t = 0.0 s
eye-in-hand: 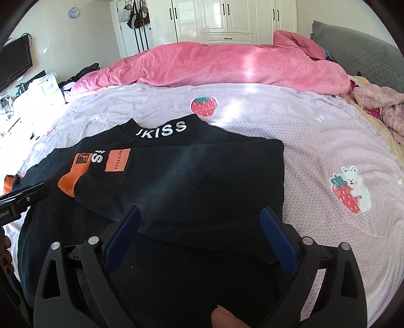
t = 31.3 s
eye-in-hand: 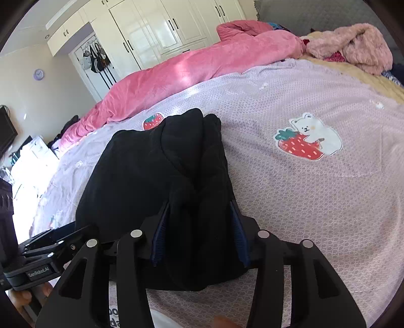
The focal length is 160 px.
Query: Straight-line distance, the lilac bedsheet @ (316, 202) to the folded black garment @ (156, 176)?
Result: Approximately 14.6 cm.
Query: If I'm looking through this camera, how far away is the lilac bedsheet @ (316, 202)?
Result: Estimated at 10.9 cm.
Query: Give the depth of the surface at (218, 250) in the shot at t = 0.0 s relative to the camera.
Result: Roughly 12.5 cm from the viewpoint.
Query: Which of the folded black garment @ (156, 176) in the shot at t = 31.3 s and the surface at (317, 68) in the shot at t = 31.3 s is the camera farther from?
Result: Probably the surface at (317, 68) in the shot at t = 31.3 s.
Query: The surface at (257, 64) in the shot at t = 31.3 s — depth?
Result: I'd estimate 39.0 cm.
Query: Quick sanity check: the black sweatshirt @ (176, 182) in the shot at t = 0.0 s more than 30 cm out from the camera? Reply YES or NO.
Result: NO
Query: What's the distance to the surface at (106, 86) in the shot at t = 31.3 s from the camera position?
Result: It's roughly 260.8 cm from the lens.
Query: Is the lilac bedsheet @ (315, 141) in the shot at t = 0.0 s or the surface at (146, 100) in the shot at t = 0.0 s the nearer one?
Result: It looks like the lilac bedsheet @ (315, 141) in the shot at t = 0.0 s is nearer.
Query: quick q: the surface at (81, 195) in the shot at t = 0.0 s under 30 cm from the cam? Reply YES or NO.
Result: YES
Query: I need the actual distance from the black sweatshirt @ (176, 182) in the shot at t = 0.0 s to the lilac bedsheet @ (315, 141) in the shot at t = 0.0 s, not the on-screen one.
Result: roughly 24.1 cm
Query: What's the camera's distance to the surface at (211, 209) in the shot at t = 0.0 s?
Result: Looks like 15.6 cm.
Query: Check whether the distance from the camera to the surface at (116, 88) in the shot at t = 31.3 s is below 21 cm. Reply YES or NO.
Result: NO
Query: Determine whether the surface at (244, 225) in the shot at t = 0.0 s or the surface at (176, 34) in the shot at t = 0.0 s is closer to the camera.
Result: The surface at (244, 225) in the shot at t = 0.0 s is nearer the lens.
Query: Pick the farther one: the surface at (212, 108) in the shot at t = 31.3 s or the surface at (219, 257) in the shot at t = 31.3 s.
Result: It's the surface at (212, 108) in the shot at t = 31.3 s.
